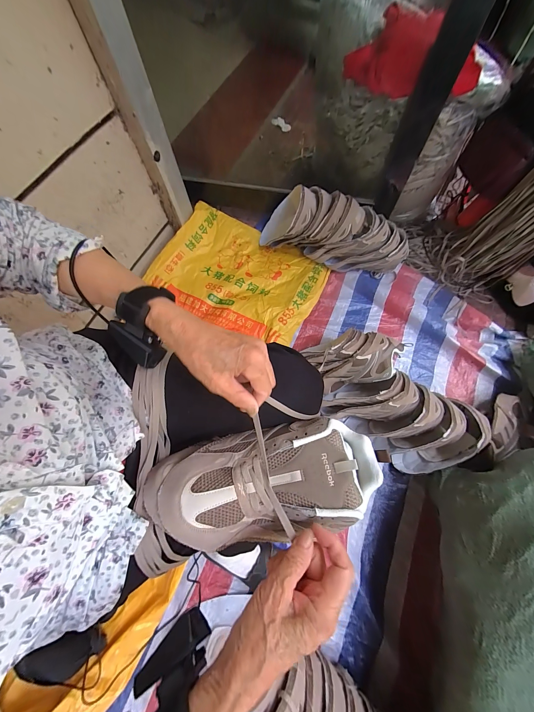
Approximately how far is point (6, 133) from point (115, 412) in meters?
0.524

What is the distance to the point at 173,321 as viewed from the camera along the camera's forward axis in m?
0.259

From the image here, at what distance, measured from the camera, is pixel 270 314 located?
808 mm

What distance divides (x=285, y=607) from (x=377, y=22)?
98.7cm

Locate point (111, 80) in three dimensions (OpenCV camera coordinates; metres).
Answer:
(-0.319, -0.566, 0.526)

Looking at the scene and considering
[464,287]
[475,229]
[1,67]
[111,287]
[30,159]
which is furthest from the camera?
[464,287]

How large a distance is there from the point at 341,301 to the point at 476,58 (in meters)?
0.580

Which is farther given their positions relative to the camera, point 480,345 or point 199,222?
point 199,222

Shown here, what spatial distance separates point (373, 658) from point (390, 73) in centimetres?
130.6

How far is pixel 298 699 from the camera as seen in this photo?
44.8 cm

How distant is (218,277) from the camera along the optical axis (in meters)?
0.900

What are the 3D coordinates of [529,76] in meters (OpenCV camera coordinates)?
(0.593, -0.631, 0.579)

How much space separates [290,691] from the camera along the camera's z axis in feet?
1.464

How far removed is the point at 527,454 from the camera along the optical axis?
0.523 m

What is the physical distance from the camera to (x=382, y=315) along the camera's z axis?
861 millimetres

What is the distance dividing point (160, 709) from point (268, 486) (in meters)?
0.183

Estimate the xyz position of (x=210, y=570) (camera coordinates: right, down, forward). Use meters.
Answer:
(-0.140, 0.529, 0.633)

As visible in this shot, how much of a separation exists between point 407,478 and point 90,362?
77.8 centimetres

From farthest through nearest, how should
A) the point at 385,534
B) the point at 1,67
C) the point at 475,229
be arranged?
the point at 475,229
the point at 385,534
the point at 1,67

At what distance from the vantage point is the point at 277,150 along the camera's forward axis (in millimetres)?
1161

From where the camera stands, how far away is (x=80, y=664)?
53.4cm

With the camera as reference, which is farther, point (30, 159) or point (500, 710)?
point (30, 159)

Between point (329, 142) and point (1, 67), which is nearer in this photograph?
point (1, 67)
